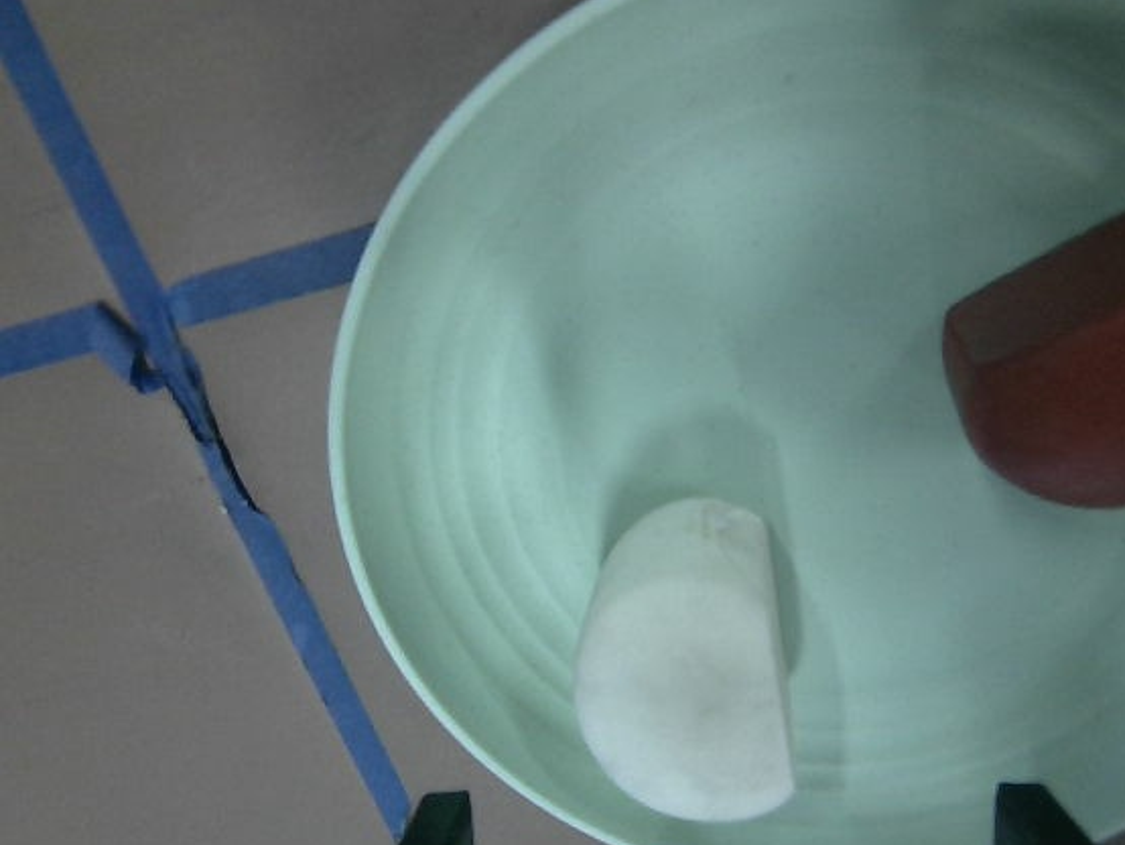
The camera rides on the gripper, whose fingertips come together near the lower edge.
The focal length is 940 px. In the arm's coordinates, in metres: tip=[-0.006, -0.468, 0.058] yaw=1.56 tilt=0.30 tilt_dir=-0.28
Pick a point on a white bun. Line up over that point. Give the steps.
White bun: pixel (687, 661)
Where the gripper would land: (729, 732)
Gap right in the picture ≈ -0.008 m
Gap up in the picture ≈ 0.015 m
Picture right, in the arm's axes = (cos(yaw), sin(yaw)) = (cos(1.56), sin(1.56)) = (0.011, 1.000)
Picture up, in the arm's axes = (-sin(yaw), cos(yaw)) = (-1.000, 0.011)
Move = gap right * picture right + gap up * picture up = -0.008 * (0.011, 1.000) + 0.015 * (-1.000, 0.011) = (-0.015, -0.008) m
Target = tip + move = (-0.006, -0.468) + (-0.015, -0.008) = (-0.021, -0.476) m
Distance to move = sqrt((-0.015)^2 + (-0.008)^2) = 0.017 m
Already lined up (within 0.02 m)? 0.017 < 0.02, so yes
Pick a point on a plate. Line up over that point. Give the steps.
Plate: pixel (612, 238)
Where the gripper would land: (729, 732)
Gap right in the picture ≈ -0.024 m
Gap up in the picture ≈ 0.089 m
Picture right, in the arm's axes = (cos(yaw), sin(yaw)) = (cos(1.56), sin(1.56)) = (0.011, 1.000)
Picture up, in the arm's axes = (-sin(yaw), cos(yaw)) = (-1.000, 0.011)
Move = gap right * picture right + gap up * picture up = -0.024 * (0.011, 1.000) + 0.089 * (-1.000, 0.011) = (-0.089, -0.023) m
Target = tip + move = (-0.006, -0.468) + (-0.089, -0.023) = (-0.095, -0.491) m
Distance to move = sqrt((-0.089)^2 + (-0.023)^2) = 0.092 m
Already lined up (within 0.02 m)? 0.092 >= 0.02, so no
